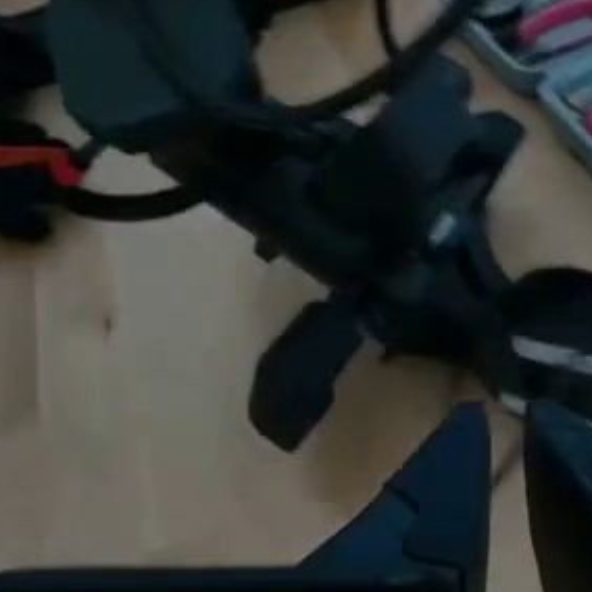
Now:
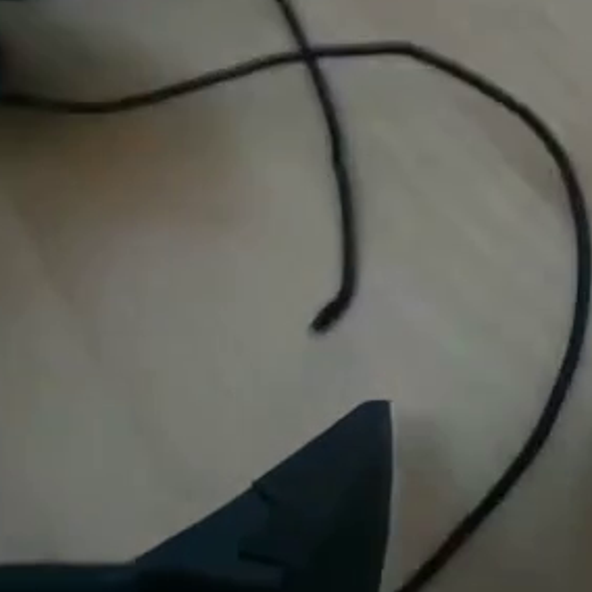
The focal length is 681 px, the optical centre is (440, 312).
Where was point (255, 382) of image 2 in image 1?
out of view
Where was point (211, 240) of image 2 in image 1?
out of view
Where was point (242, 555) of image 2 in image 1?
on the gripper
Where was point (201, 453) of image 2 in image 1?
out of view
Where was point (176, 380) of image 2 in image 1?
out of view
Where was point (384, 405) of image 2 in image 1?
on the gripper
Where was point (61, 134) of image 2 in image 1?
out of view
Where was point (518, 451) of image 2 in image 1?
out of view
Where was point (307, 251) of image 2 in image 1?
out of view
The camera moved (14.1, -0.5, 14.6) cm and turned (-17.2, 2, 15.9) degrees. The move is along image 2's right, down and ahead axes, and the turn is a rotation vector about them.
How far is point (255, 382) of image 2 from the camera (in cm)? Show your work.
Match in image 1: out of view, so can't triangulate
Depth by eye ≈ 12.6 cm
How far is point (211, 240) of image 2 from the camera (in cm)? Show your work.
Match in image 1: out of view, so can't triangulate
Depth by eye ≈ 13.6 cm
